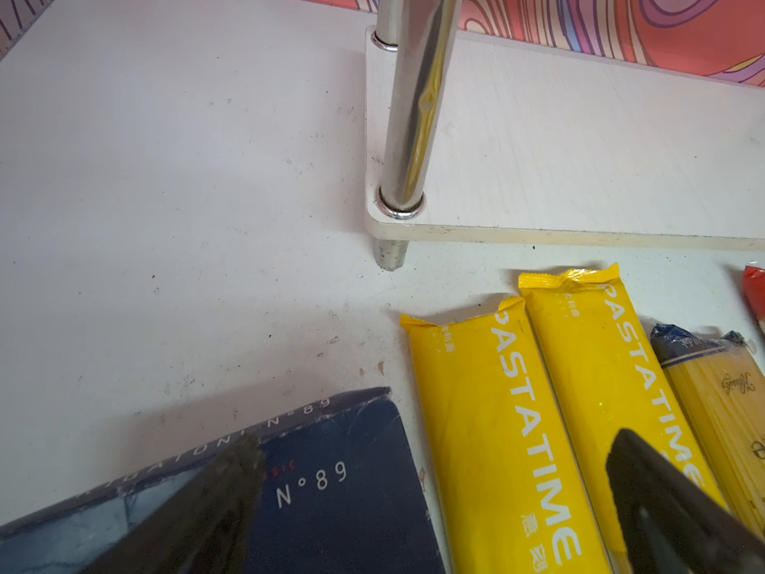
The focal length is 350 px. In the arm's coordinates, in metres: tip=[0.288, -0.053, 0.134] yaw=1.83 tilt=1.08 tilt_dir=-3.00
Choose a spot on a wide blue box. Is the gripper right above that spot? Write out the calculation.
Wide blue box: pixel (334, 489)
Where the gripper would land: (396, 478)
Gap right in the picture ≈ -0.025 m
Gap up in the picture ≈ -0.004 m
Picture right, in the arm's axes = (cos(yaw), sin(yaw)) = (cos(1.83), sin(1.83)) = (-0.256, 0.967)
Picture up, in the arm's axes = (-sin(yaw), cos(yaw)) = (-0.967, -0.256)
Move = gap right × picture right + gap up × picture up = -0.025 × (-0.256, 0.967) + (-0.004) × (-0.967, -0.256) = (0.010, -0.023) m
New position = tip + move = (0.288, -0.053) + (0.010, -0.023) = (0.298, -0.076) m
Length of the move = √(0.010² + (-0.023)²) = 0.025 m
Lined up (within 0.02 m)? 0.025 ≥ 0.02, so no
